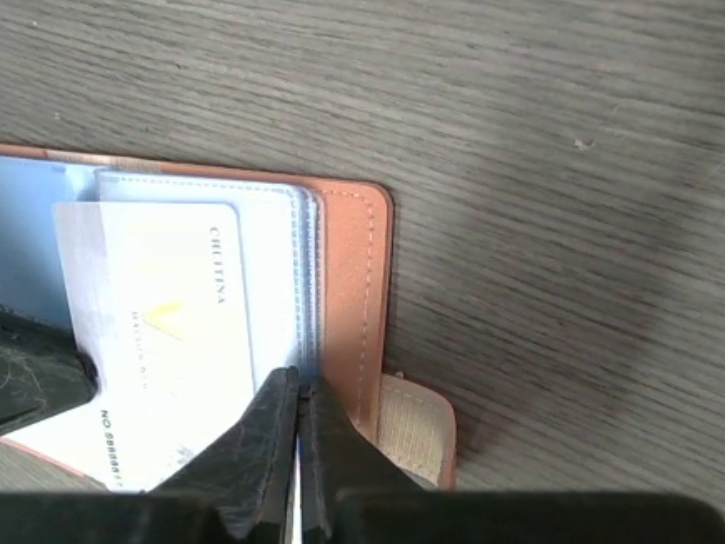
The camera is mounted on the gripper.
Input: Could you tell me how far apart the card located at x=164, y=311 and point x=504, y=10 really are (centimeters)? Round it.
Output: 10
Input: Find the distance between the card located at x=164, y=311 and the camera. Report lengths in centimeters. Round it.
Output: 16
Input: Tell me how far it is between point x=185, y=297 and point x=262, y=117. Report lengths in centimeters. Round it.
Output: 5
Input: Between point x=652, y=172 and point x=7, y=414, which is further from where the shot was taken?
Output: point x=7, y=414
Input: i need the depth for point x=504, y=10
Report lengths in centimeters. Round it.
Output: 12
